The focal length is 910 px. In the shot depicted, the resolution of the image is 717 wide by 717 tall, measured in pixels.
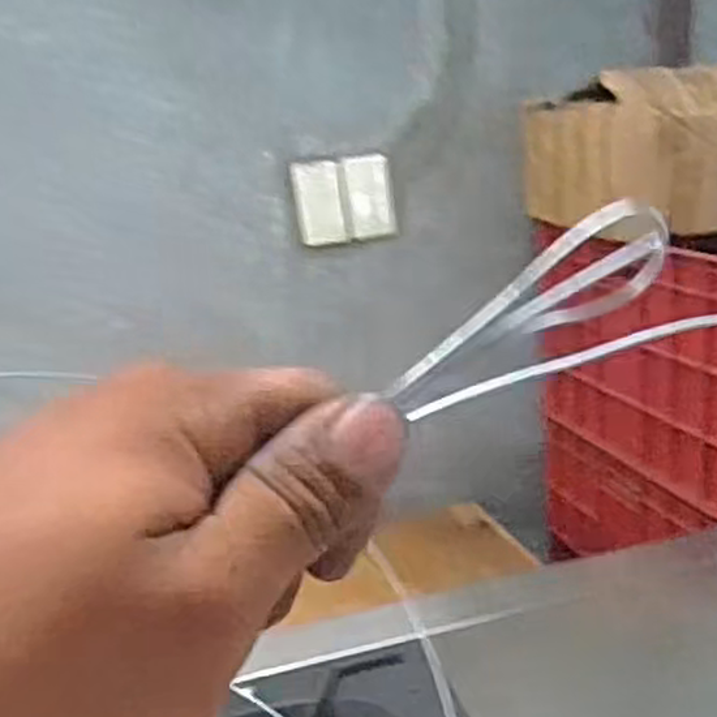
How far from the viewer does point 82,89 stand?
1432 millimetres

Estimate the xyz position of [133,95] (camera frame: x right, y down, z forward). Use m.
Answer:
(-0.299, -0.354, 1.440)

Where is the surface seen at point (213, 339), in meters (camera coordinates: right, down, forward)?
(-0.215, -0.020, 1.509)

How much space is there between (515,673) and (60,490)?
56.1 cm

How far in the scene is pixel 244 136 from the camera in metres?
1.461

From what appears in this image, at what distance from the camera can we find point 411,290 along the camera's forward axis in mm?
1524

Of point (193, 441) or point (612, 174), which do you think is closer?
point (193, 441)

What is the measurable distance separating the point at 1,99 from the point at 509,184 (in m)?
0.720

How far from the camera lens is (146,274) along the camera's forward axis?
4.896 feet

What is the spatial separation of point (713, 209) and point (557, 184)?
22.5 centimetres

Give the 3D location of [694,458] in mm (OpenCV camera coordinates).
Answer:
(457, 133, 1185)

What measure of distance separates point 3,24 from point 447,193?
2.052ft

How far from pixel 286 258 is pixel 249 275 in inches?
2.43

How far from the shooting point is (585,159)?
1.249 meters

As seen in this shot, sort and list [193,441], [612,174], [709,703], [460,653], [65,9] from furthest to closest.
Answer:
1. [65,9]
2. [612,174]
3. [460,653]
4. [709,703]
5. [193,441]

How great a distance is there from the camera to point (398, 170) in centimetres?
148.3

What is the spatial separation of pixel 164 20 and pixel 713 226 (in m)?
0.804

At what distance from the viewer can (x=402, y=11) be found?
1.433m

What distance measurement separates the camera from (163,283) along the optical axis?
4.907ft

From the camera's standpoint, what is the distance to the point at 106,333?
149.5 centimetres

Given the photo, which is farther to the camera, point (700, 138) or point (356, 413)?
point (700, 138)

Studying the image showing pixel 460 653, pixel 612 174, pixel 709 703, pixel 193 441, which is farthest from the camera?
pixel 612 174

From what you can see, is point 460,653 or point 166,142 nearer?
point 460,653
